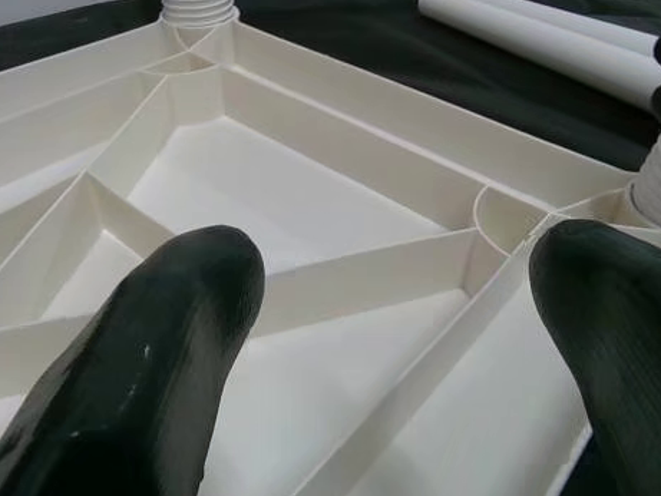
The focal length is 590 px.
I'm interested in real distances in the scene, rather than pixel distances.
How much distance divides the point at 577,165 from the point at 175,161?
0.205 m

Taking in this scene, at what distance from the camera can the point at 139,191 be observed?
0.295 m

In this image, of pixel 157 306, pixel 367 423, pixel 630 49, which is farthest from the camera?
pixel 630 49

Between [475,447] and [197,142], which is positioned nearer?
[475,447]

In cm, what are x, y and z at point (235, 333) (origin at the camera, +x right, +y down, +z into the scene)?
(-1.4, 1.3, 9.0)

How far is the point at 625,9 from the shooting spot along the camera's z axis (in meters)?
0.529

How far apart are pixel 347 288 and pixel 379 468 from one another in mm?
66

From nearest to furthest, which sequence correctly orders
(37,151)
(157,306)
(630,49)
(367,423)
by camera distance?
(157,306) < (367,423) < (37,151) < (630,49)

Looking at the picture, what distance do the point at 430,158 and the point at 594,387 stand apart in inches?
7.89

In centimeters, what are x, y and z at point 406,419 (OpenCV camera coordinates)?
(2.4, 5.4, 18.9)

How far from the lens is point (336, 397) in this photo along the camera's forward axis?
198 mm

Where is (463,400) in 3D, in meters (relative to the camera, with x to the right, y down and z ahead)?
(0.044, 0.050, 0.195)

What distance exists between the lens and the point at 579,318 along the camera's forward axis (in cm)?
8.5

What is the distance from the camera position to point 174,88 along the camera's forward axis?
1.112ft

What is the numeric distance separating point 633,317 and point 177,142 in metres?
0.298

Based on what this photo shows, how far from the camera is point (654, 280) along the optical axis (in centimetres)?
7.1

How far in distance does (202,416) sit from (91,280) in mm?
184

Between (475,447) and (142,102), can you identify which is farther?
(142,102)

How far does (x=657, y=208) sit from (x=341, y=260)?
5.12 inches

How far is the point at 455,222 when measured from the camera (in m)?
0.270

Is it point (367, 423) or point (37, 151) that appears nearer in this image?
point (367, 423)

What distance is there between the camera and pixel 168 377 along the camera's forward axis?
0.062 m

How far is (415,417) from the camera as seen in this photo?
7.53 inches
